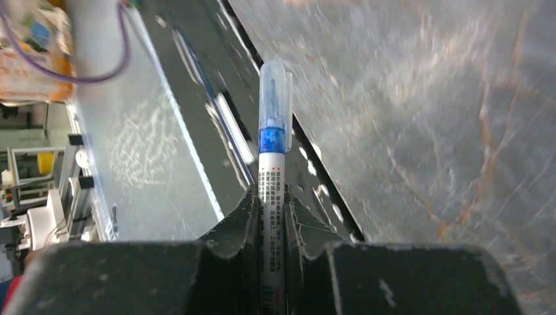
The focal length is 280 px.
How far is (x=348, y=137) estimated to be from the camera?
169 mm

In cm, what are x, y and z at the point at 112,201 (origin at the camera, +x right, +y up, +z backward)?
(-29.4, -7.6, -50.4)

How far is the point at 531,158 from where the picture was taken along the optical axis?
11.2cm

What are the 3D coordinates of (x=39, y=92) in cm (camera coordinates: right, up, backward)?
(-48.6, 13.6, -57.6)

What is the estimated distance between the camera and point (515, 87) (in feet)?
0.373

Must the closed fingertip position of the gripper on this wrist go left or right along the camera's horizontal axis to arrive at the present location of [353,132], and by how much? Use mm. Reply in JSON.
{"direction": "right", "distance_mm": 47}

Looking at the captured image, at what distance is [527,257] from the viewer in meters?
0.116

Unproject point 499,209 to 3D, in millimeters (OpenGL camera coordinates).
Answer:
(96, -22, -121)

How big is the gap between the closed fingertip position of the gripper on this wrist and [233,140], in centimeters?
10.7

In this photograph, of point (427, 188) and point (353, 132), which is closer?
point (427, 188)

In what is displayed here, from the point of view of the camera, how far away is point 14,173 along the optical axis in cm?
364.2

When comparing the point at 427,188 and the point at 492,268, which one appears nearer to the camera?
the point at 492,268

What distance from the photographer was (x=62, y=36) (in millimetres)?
590

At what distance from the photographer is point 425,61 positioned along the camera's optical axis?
5.35 inches

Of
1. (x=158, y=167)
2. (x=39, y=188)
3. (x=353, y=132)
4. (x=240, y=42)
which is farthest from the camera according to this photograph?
(x=39, y=188)

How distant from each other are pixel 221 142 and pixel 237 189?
46mm

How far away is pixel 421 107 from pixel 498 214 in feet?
0.189

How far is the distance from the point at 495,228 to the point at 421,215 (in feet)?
0.099

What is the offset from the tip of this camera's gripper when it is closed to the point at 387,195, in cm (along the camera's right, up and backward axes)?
(6.3, -0.4, -0.5)

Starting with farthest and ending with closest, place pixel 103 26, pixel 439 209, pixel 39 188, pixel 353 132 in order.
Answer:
pixel 39 188, pixel 103 26, pixel 353 132, pixel 439 209

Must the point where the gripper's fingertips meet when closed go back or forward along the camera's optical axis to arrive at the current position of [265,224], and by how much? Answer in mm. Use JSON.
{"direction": "back", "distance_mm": 38}

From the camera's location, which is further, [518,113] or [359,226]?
[359,226]

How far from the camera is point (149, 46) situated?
0.342 meters

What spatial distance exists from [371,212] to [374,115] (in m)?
0.056

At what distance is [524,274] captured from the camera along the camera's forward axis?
11.7cm

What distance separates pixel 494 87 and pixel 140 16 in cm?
38.2

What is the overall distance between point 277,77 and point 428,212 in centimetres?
10.0
